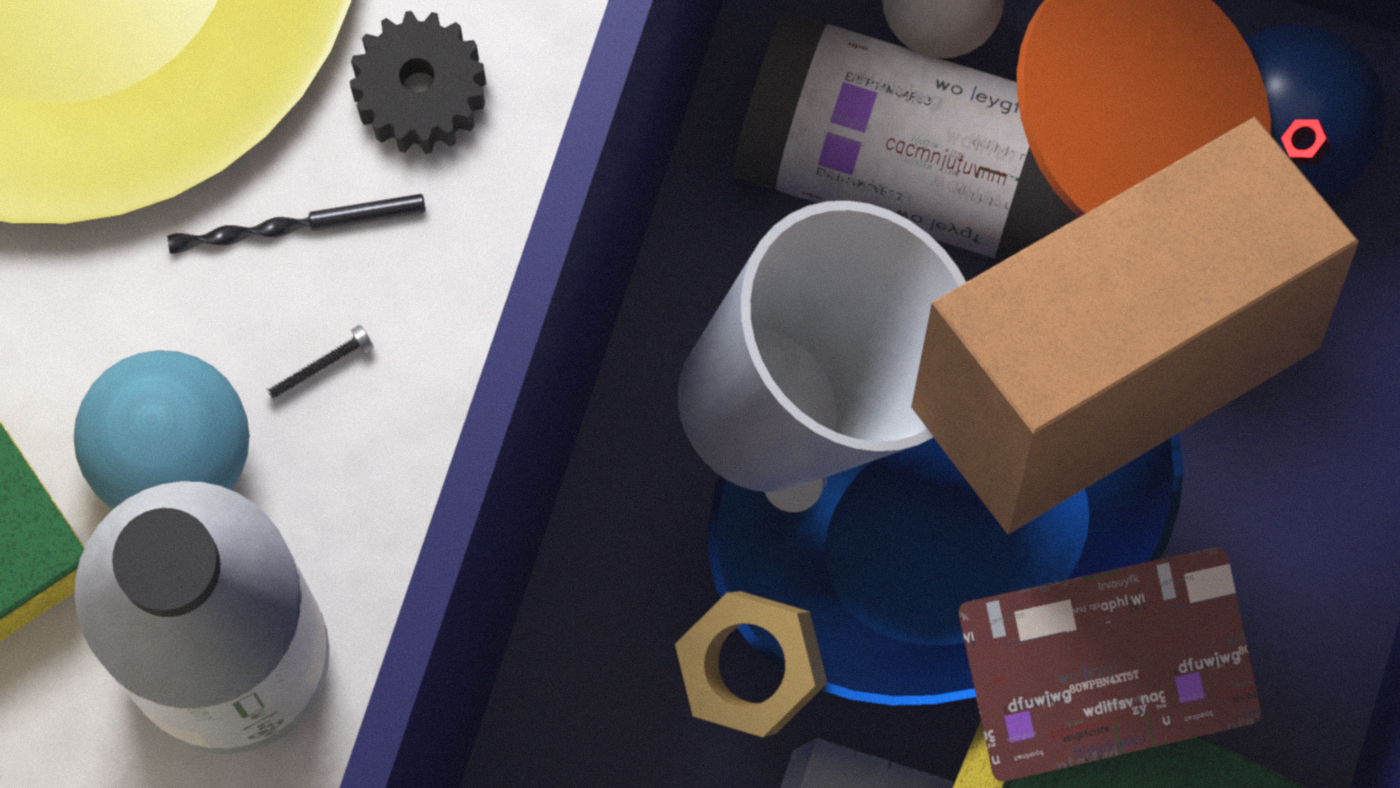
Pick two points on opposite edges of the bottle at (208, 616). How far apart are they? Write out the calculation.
Actual size ≈ 6.5 cm
Edge pixels: (106, 669), (299, 569)
Size in the image = √((299 - 106)² + (669 - 569)²) = 217 px
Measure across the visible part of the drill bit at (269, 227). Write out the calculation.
Actual size ≈ 8.7 cm
Edge pixels: (168, 244), (424, 203)
Size in the image = √((424 - 168)² + (244 - 203)²) = 259 px
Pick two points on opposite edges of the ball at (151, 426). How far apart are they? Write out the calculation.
Actual size ≈ 5.5 cm
Edge pixels: (73, 439), (244, 411)
Size in the image = √((244 - 73)² + (439 - 411)²) = 173 px
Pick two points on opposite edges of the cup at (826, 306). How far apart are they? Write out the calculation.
Actual size ≈ 9.2 cm
Edge pixels: (788, 489), (849, 201)
Size in the image = √((849 - 788)² + (489 - 201)²) = 294 px
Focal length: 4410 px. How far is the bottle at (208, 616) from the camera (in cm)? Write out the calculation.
Depth = focal length × actual size / size in the image = 4410 × 6.5 / 217 = 132.1 cm
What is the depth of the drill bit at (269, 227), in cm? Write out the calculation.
Depth = focal length × actual size / size in the image = 4410 × 8.7 / 259 = 148.1 cm
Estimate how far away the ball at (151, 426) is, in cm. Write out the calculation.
Depth = focal length × actual size / size in the image = 4410 × 5.5 / 173 = 140.2 cm
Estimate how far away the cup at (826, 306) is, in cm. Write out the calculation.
Depth = focal length × actual size / size in the image = 4410 × 9.2 / 294 = 138.0 cm
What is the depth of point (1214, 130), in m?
1.410
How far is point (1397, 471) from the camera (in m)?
1.457
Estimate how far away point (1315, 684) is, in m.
1.442
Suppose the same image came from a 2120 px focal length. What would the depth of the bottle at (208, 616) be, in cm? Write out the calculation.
Depth = focal length × actual size / size in the image = 2120 × 6.5 / 217 = 63.5 cm
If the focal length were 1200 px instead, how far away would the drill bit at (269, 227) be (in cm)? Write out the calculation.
Depth = focal length × actual size / size in the image = 1200 × 8.7 / 259 = 40.3 cm
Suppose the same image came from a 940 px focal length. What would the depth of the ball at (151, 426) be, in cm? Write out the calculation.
Depth = focal length × actual size / size in the image = 940 × 5.5 / 173 = 29.9 cm
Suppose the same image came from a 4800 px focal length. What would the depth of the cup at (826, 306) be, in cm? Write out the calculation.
Depth = focal length × actual size / size in the image = 4800 × 9.2 / 294 = 150.2 cm
